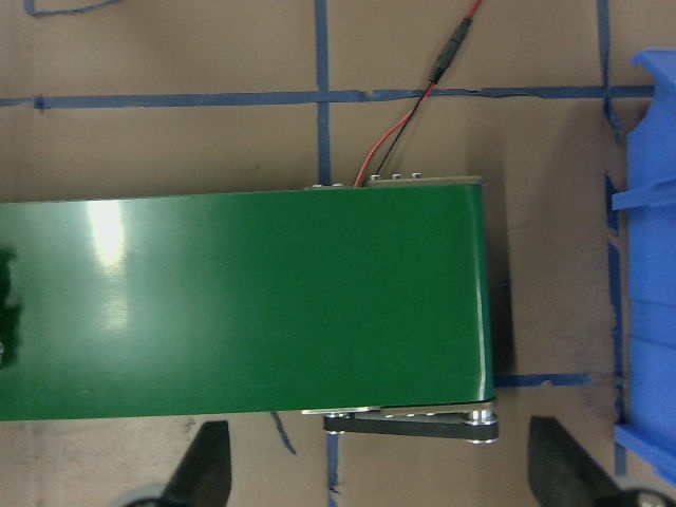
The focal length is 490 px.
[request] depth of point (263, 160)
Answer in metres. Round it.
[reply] About 0.41 metres
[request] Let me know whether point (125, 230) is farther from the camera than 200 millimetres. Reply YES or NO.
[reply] YES
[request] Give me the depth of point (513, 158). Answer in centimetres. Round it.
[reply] About 41 centimetres
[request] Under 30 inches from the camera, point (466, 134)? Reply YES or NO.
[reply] YES
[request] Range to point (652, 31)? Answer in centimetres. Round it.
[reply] About 41 centimetres
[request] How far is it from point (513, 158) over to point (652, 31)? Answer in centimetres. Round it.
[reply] About 16 centimetres
